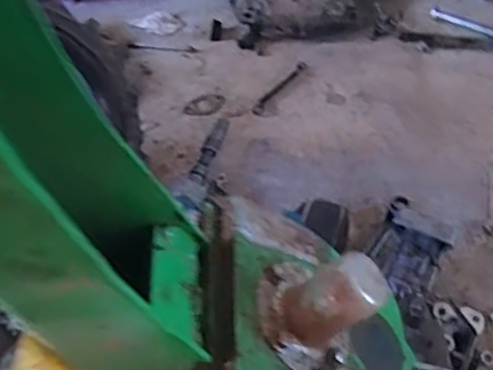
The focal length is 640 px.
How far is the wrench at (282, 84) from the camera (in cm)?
108.5
